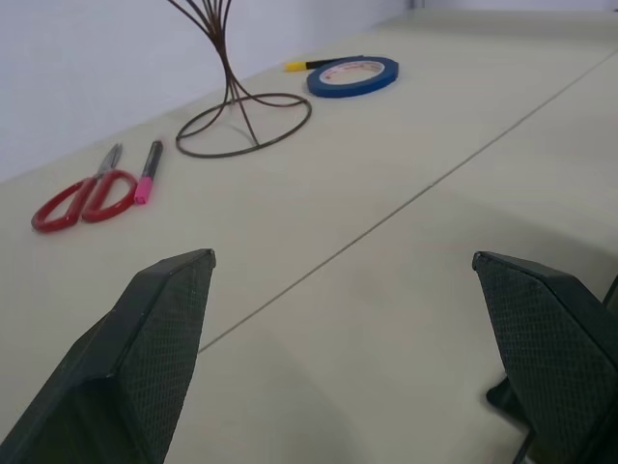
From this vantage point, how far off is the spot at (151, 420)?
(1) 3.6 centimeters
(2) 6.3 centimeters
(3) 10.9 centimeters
2
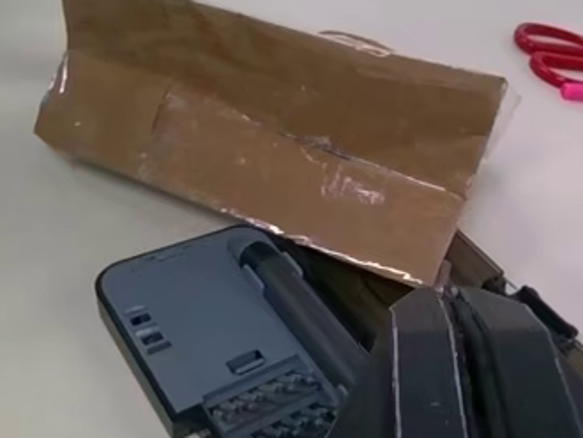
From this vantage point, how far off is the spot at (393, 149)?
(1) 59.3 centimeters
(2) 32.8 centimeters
2
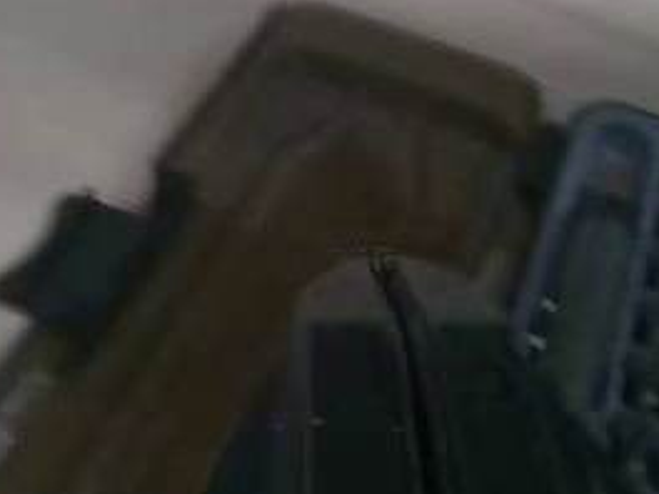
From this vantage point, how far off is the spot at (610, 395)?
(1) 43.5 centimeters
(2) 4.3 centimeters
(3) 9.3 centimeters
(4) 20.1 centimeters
4
